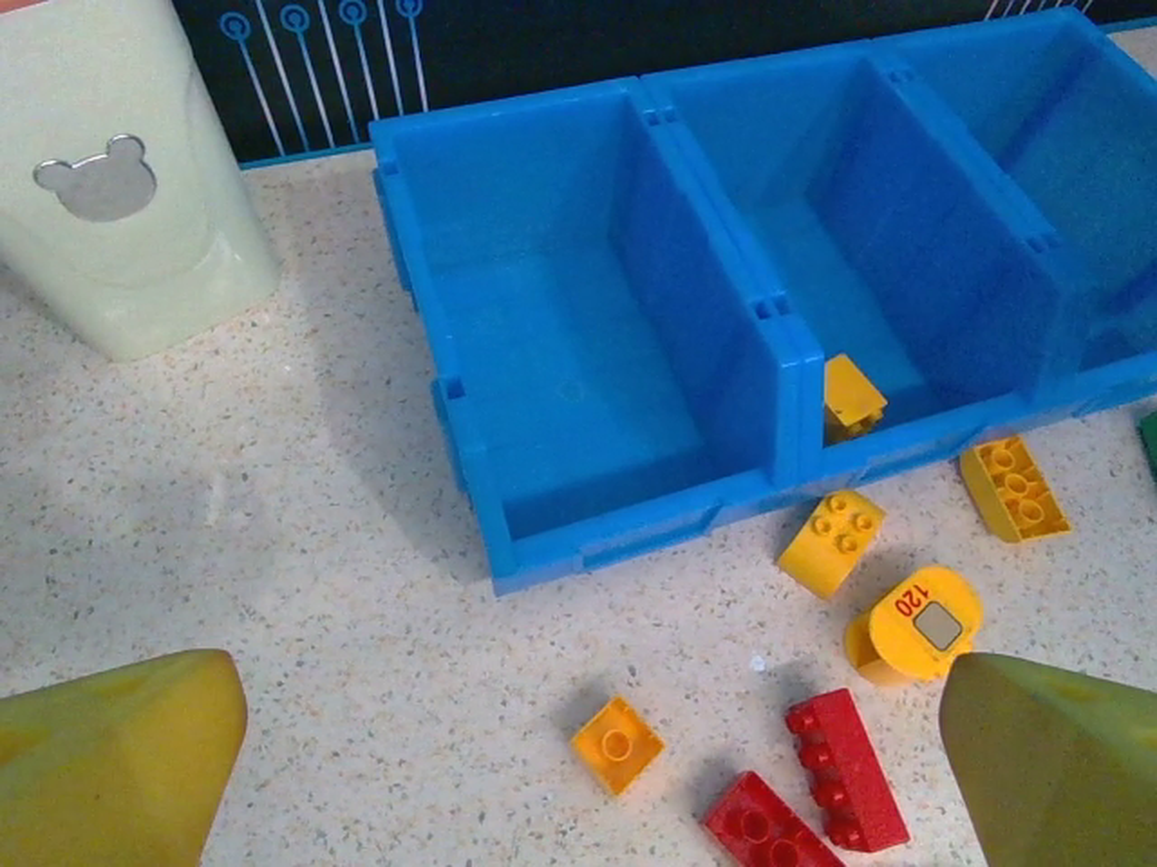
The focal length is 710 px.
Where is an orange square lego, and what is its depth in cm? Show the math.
Location: (617, 745)
Edge pixels: (591, 720), (641, 770)
Size in the image = √((641 − 591)² + (770 − 720)²) = 71 px
Physical size ≈ 3.1 cm
Depth = focal length × physical size / size in the image = 710 × 3.1 / 71 = 31.0 cm
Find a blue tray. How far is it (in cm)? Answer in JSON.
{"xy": [640, 261], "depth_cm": 43.5}
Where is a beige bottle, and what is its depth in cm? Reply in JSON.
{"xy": [131, 226], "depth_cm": 34.9}
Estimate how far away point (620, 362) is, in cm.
43.2
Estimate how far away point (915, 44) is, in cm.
42.5
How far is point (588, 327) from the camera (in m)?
0.444
